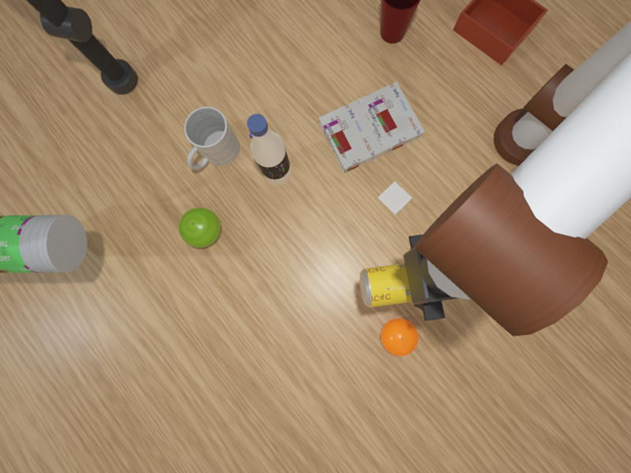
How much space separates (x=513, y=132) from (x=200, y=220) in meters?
0.642

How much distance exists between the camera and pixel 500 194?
0.809 ft

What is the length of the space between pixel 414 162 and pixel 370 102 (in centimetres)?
15.7

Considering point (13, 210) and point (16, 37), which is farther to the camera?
point (16, 37)

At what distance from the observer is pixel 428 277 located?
37.2 cm

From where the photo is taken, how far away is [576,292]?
234 mm

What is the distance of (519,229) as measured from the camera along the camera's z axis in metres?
0.242

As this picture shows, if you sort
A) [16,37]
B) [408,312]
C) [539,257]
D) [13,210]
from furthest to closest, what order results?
[16,37]
[13,210]
[408,312]
[539,257]

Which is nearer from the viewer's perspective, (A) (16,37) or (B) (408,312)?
(B) (408,312)

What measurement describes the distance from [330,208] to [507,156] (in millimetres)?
375

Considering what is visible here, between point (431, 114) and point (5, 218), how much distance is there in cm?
78.7

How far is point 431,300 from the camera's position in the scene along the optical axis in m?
0.388

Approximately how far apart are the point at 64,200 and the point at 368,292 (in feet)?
2.326

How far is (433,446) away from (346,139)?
2.038ft

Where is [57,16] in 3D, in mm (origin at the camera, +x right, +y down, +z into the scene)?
(-432, -368, 625)

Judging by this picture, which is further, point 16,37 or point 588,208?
point 16,37

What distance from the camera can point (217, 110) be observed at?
712 mm

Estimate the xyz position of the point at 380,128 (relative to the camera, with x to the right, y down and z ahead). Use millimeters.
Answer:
(135, -225, 777)

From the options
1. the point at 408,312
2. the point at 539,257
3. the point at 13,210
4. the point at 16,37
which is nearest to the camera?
the point at 539,257

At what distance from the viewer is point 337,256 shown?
30.15 inches

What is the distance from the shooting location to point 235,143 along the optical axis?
0.771 meters

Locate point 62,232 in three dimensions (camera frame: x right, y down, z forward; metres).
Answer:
(-0.378, -0.005, 0.559)

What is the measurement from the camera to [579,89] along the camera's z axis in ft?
1.737
